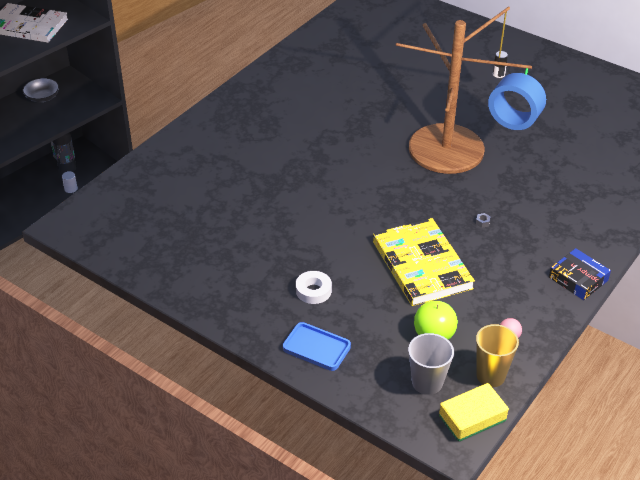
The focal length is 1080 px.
Relative to the camera, is the book at (422, 262) farther off than the sponge at (473, 412)?
Yes.
Camera-wise, the spot at pixel (592, 387) or the box at (579, 274), which is closer?
box at (579, 274)
Is the spot at pixel (479, 426) farther from the camera than the spot at pixel (182, 174)?
No.
From this vantage point, how far off is the spot at pixel (323, 455)? Measure in m. Just the number.
2.73
what is distance of the spot at pixel (163, 60) to the camera
Measure in m. Just the number.
4.01
